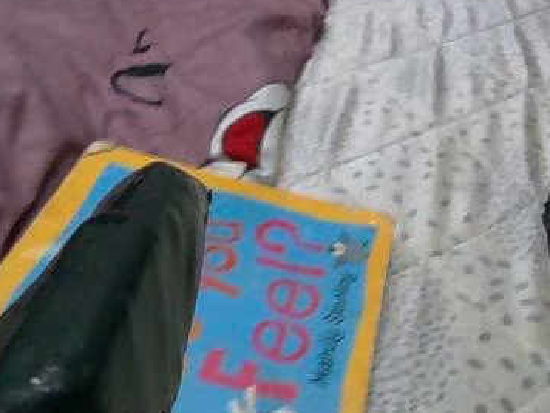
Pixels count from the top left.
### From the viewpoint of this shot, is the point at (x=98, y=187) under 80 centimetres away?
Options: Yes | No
Yes

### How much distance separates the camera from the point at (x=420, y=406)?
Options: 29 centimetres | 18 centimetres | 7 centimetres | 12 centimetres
29 centimetres

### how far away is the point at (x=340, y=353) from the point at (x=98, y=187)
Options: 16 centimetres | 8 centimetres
16 centimetres

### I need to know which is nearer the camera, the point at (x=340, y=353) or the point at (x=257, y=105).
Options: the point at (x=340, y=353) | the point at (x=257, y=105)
the point at (x=340, y=353)

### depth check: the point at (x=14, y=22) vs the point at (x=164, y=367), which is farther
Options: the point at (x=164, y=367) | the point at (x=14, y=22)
the point at (x=14, y=22)

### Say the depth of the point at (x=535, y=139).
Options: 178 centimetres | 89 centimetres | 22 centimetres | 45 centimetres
45 centimetres

